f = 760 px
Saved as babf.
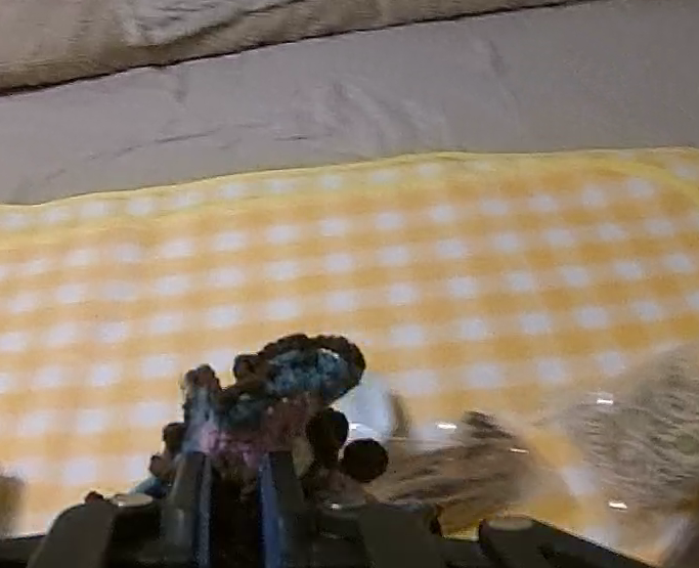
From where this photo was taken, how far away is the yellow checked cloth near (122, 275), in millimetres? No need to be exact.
534 millimeters
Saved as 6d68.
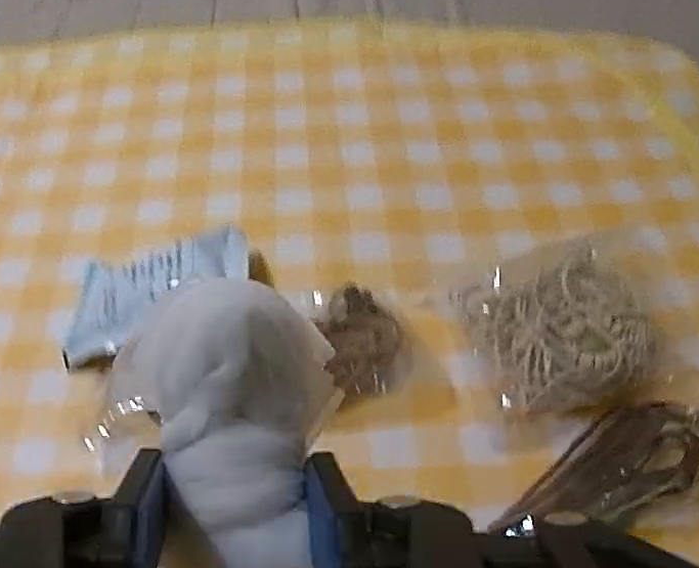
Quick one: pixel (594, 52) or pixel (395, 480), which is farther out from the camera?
pixel (594, 52)
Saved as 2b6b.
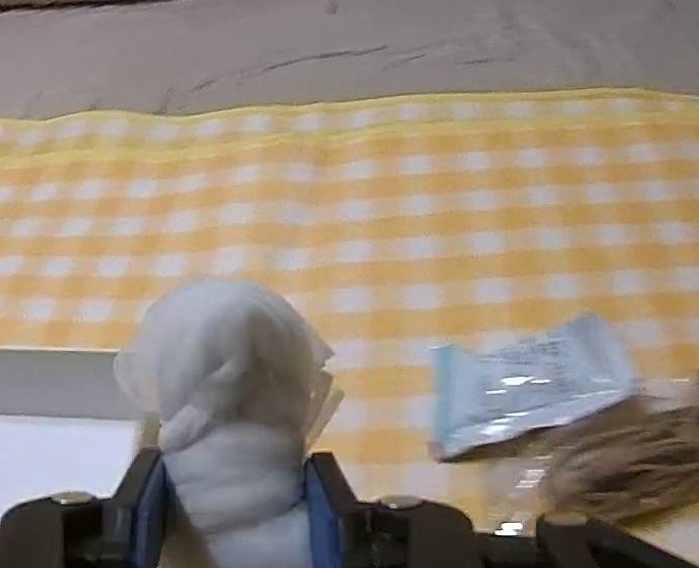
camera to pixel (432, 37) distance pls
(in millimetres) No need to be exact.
639 millimeters
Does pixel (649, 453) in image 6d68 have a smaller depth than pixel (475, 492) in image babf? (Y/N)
Y
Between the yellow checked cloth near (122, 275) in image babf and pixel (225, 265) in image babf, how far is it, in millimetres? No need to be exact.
78 millimeters
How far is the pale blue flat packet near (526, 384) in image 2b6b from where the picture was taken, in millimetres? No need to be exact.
336 millimeters
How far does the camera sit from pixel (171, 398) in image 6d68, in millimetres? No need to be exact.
128 millimeters
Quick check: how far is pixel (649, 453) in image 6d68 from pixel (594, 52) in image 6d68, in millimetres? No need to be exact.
325 millimeters
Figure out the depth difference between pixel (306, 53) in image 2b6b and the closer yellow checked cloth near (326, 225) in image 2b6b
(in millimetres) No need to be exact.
171 millimeters
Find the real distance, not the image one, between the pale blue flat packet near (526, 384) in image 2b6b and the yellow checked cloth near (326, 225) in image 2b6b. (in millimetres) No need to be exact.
184 millimeters
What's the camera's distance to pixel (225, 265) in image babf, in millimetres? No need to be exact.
530 millimeters
